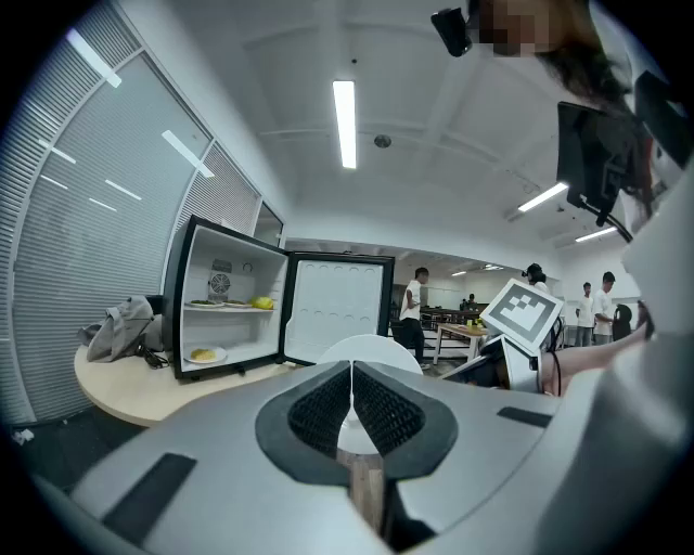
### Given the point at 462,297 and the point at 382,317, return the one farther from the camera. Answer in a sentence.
The point at 462,297 is further away.

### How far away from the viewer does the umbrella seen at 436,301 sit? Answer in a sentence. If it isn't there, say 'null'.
null

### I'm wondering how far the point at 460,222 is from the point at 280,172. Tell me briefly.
Around 3.53 m.

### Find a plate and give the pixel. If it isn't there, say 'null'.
369,350

